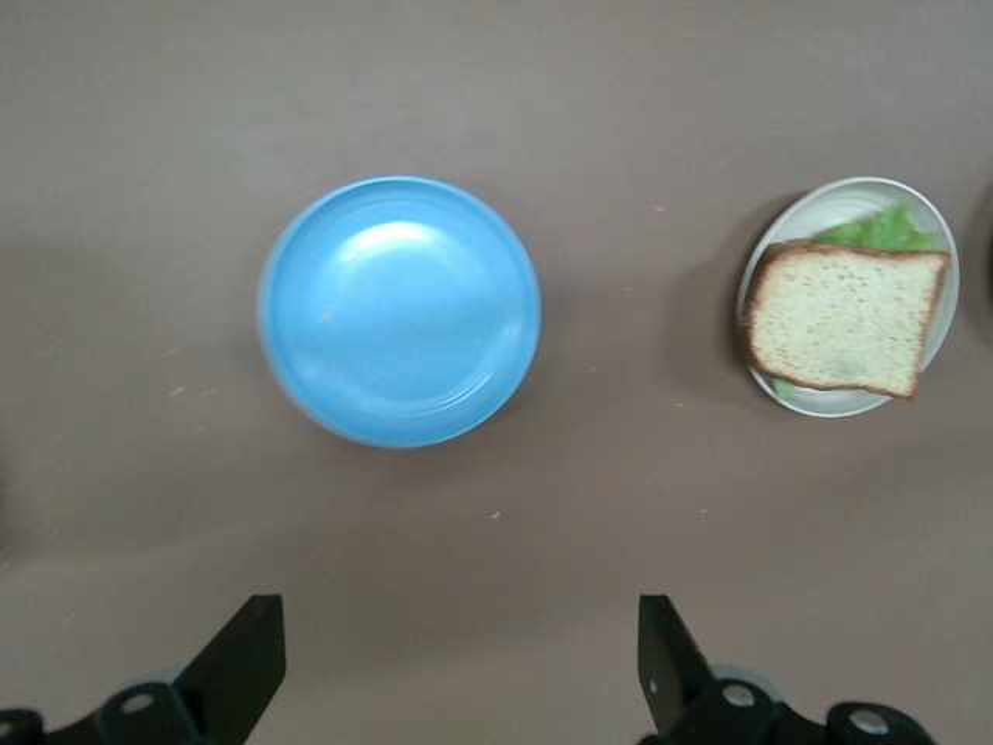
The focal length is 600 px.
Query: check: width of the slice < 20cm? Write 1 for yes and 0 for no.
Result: 1
